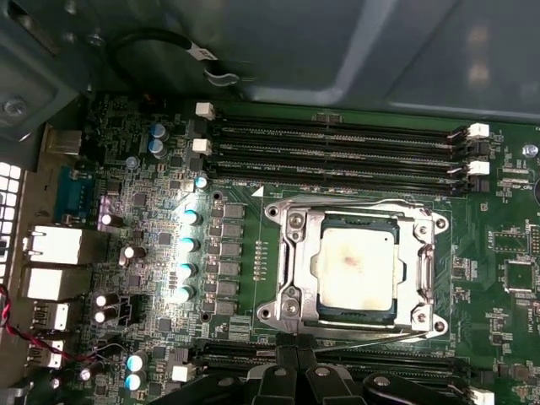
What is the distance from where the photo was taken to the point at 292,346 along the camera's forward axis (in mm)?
135

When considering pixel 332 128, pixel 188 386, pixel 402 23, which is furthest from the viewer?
pixel 332 128

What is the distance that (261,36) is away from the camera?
0.469 ft

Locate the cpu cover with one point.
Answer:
[314, 226]

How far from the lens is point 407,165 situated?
0.188 meters

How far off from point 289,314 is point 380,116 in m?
0.122

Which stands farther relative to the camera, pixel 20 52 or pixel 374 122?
pixel 374 122

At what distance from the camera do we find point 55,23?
0.406 ft

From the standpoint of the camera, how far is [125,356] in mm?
177

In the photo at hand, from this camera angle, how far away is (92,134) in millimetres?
188

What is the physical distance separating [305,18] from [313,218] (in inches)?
3.72

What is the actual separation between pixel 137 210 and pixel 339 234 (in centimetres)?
11.2

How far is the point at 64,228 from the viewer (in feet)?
0.512

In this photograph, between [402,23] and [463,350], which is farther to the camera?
[463,350]

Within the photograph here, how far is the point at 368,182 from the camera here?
0.616 ft

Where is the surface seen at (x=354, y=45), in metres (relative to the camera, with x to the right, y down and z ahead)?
(0.037, -0.069, 0.142)

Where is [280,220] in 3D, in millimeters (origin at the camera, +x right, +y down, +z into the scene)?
(6, 7, 184)

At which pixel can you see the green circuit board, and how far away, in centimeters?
[102, 126], 19.3 centimeters

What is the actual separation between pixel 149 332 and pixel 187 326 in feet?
0.068

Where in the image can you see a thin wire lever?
[369, 343]
